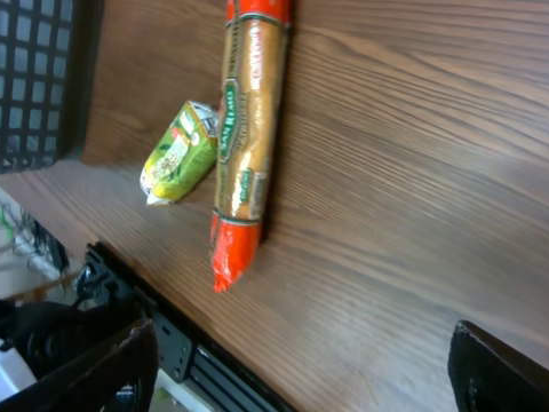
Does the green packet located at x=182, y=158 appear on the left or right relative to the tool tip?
Left for the green packet located at x=182, y=158.
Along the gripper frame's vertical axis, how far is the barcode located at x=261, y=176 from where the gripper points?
The up/down offset of the barcode located at x=261, y=176 from the tool axis, in the gripper's frame, is 4.8 cm down.
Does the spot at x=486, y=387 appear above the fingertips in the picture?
No.
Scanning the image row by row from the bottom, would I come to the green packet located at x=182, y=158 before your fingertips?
No.
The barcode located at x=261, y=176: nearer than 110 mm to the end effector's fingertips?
no
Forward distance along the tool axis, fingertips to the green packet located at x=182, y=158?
That'd be 32.0 cm.
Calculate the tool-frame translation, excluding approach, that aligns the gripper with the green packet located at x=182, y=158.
It's 13.4 cm to the left and 5.2 cm down.
